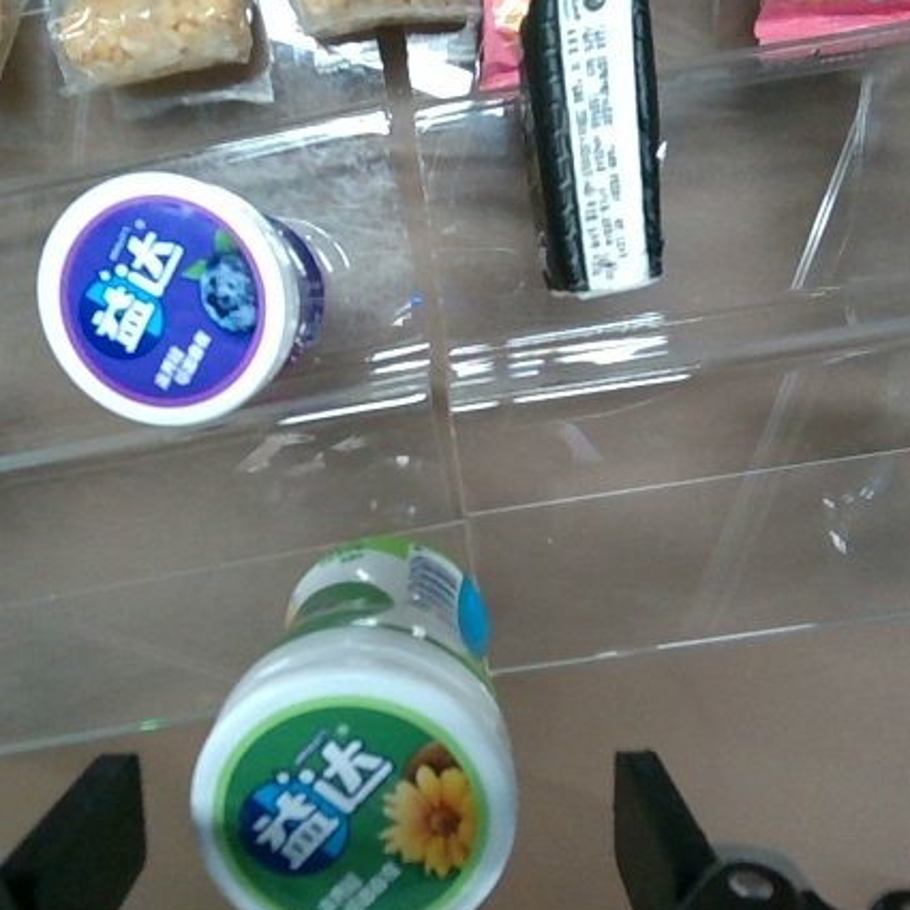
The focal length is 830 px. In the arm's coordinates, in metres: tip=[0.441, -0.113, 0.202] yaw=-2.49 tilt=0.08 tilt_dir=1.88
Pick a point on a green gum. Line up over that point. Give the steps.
Green gum: at (356, 786)
Where the gripper would land: (386, 762)
Gap right in the picture ~ -0.002 m
Gap up in the picture ~ 0.007 m, after correcting for the viewing angle (in raw pixels, the point is below the landing spot)
Picture right, in the arm's axes = (cos(yaw), sin(yaw)) = (cos(-2.49), sin(-2.49)) = (-0.795, -0.606)
Picture up, in the arm's axes = (-sin(yaw), cos(yaw)) = (0.606, -0.795)
Move = gap right * picture right + gap up * picture up = -0.002 * (-0.795, -0.606) + 0.007 * (0.606, -0.795) = (0.006, -0.004) m
New position = tip + move = (0.441, -0.113) + (0.006, -0.004) = (0.447, -0.117) m
Distance to move = sqrt(0.006**2 + (-0.004)**2) = 0.007 m
Already lined up (within 0.02 m)? 0.007 < 0.02, so yes
